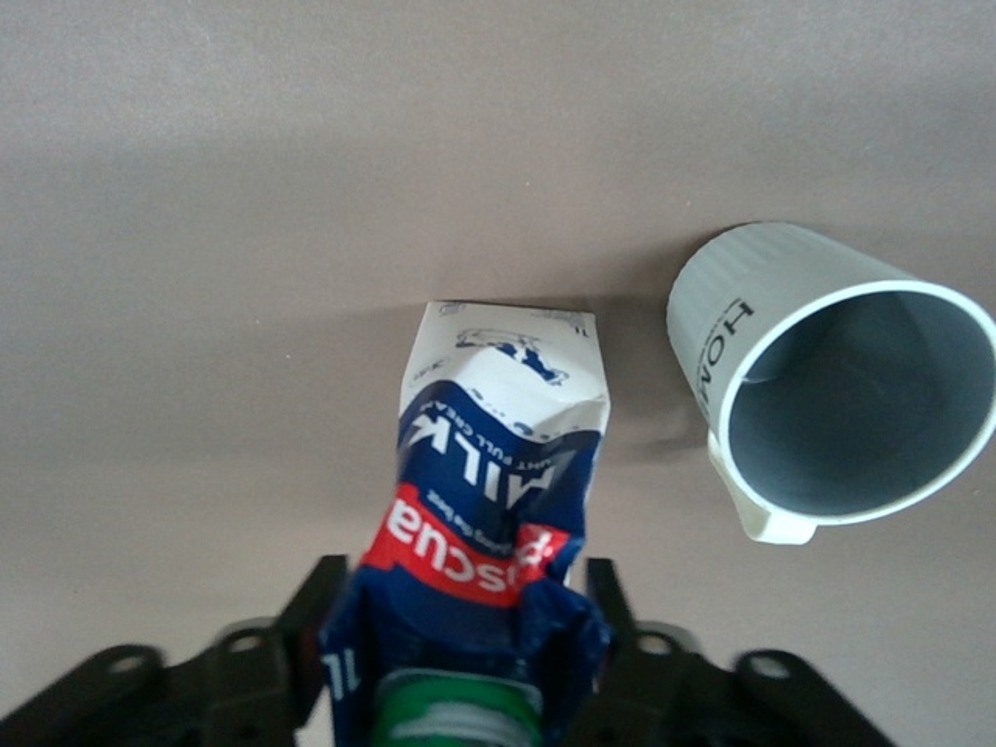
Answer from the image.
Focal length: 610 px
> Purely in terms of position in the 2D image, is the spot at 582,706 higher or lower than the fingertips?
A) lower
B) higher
A) lower
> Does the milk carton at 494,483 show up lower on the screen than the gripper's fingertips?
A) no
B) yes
A) no
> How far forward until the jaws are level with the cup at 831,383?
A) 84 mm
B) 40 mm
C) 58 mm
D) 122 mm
A) 84 mm
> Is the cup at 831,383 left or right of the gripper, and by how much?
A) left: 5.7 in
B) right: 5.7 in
B) right: 5.7 in
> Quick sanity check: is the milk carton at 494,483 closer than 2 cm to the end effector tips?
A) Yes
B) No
B) No
